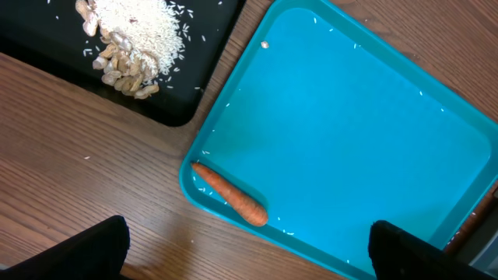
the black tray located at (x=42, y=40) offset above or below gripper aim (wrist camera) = Up by 1.9 inches
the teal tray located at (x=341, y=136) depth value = 13.7 inches
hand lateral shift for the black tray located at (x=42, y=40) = Left by 9.4 inches
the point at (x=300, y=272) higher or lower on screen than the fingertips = Lower
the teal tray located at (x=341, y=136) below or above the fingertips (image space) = Above
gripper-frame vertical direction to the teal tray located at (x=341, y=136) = Down
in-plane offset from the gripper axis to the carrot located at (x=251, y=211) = Right by 0.1 inches / down by 6.1 inches
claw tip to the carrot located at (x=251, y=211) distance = 9.5 inches
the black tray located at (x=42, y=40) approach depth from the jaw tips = 9.4 inches
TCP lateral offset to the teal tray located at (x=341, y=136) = Right by 4.9 inches
